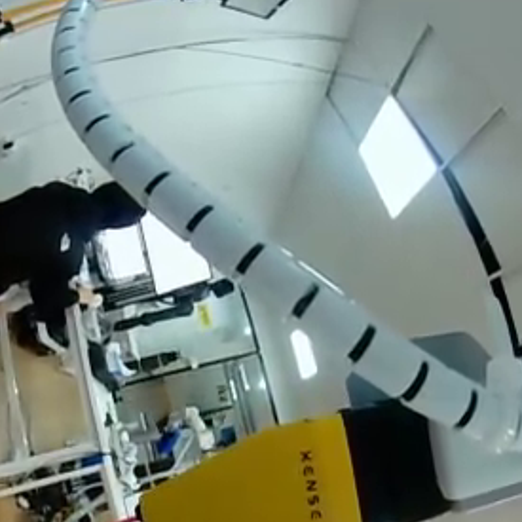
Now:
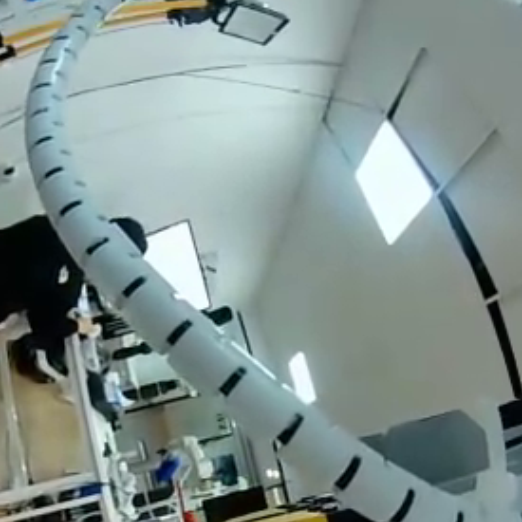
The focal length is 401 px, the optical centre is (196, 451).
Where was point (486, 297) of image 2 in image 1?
[490, 273]
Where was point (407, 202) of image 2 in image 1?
[411, 177]
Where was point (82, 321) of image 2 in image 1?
[83, 291]
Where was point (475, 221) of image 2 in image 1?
[479, 197]
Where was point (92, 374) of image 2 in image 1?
[92, 344]
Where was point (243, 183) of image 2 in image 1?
[246, 156]
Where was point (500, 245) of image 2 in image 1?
[504, 223]
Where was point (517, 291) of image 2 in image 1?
[520, 267]
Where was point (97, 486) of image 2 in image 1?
[99, 457]
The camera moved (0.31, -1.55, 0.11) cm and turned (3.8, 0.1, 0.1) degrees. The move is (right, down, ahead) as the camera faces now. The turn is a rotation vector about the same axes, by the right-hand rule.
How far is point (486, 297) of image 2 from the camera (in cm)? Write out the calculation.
In image 1: (490, 273)
Lens distortion: too large to triangulate
Depth ~ 139.7 cm
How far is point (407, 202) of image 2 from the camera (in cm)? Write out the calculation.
In image 1: (411, 177)
Lens distortion: too large to triangulate
Depth ~ 168.5 cm
